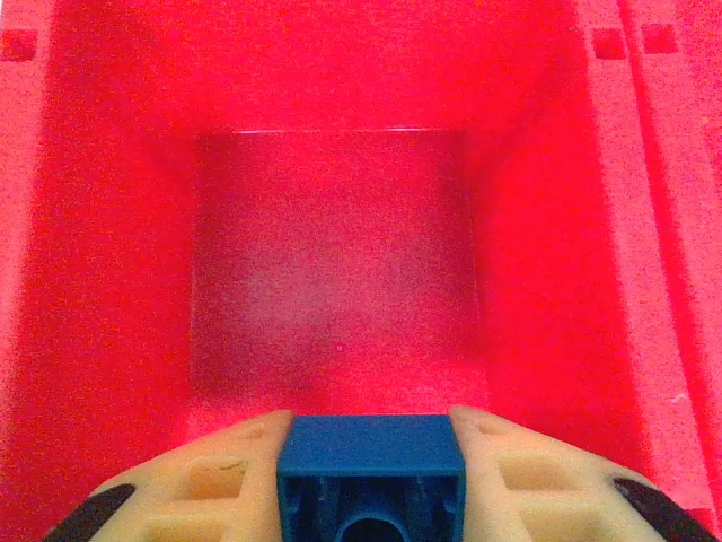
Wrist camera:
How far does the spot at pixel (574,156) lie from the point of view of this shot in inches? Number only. 4
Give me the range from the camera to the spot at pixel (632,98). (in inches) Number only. 3
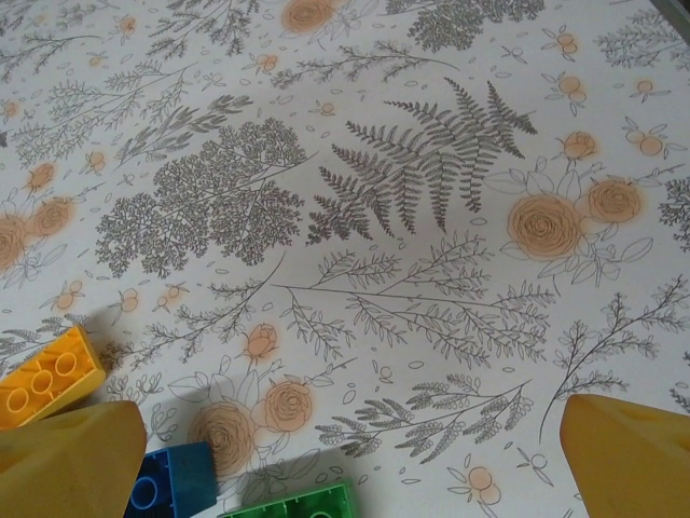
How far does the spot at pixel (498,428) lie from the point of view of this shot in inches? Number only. 8
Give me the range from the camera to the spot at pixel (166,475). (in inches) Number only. 8
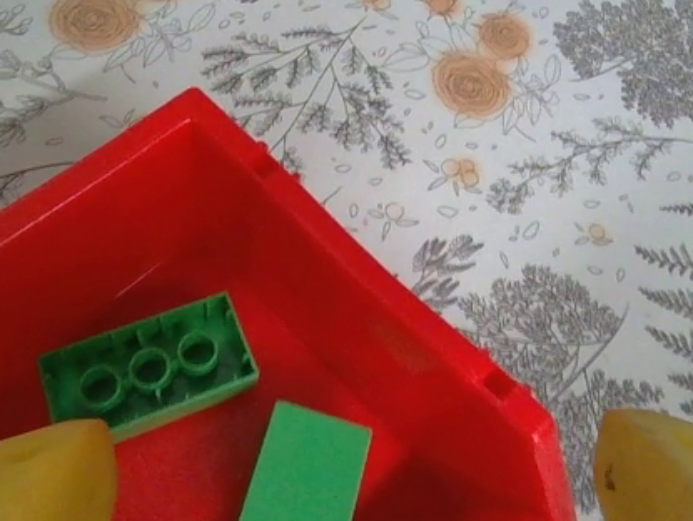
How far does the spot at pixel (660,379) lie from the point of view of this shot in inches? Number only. 11
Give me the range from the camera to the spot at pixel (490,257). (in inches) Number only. 11
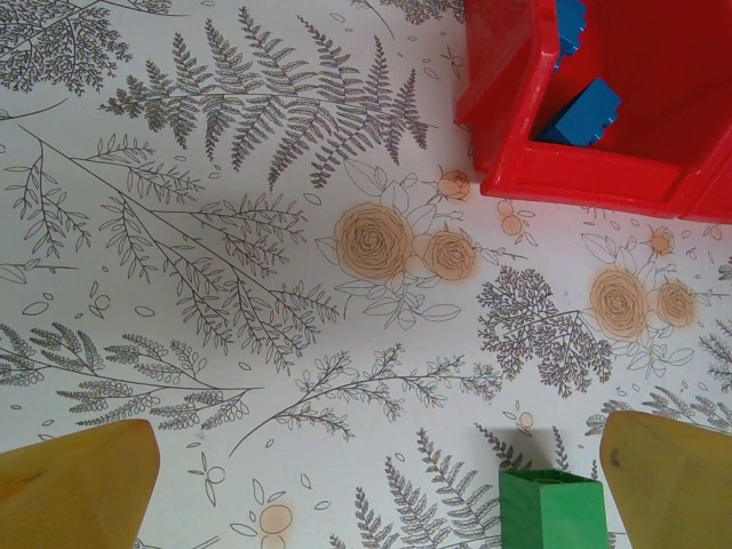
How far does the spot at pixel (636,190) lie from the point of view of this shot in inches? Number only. 9
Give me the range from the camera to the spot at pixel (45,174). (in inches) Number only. 7
